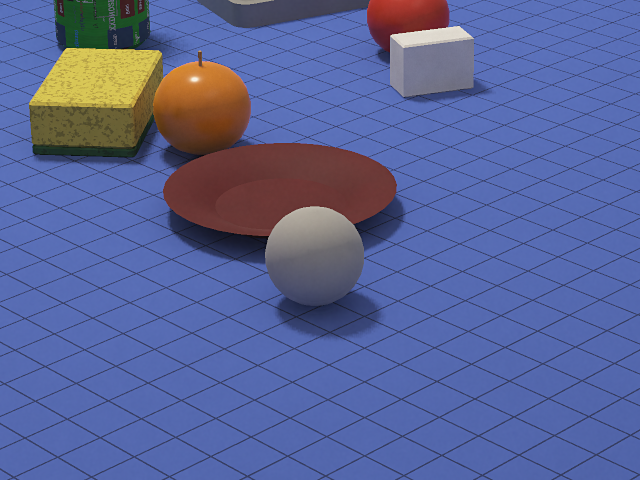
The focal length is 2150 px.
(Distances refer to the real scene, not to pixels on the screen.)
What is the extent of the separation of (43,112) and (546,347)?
1.386ft

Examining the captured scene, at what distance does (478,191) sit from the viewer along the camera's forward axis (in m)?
1.377

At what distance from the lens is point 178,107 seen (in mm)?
1406

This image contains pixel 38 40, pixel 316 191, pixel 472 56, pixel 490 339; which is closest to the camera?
pixel 490 339

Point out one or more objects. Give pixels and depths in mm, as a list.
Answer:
- sponge [96,103]: 1425 mm
- block [431,61]: 1525 mm

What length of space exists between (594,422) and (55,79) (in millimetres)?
526

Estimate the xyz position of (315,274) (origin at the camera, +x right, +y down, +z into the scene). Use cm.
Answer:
(-0.3, 1.9, 120.0)

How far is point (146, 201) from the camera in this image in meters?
1.371

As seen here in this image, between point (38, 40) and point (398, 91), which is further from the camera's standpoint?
point (38, 40)

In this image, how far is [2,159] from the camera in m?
1.439

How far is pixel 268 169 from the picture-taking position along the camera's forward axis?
1.396m

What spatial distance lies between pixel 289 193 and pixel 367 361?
0.741 feet

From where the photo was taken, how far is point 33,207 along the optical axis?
1366mm

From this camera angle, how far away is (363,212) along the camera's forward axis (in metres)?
1.318

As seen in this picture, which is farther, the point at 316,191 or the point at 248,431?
the point at 316,191

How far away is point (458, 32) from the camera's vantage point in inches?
60.51

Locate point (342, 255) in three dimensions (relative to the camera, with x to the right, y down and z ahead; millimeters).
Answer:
(13, 9, 1203)

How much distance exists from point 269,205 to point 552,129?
0.760ft
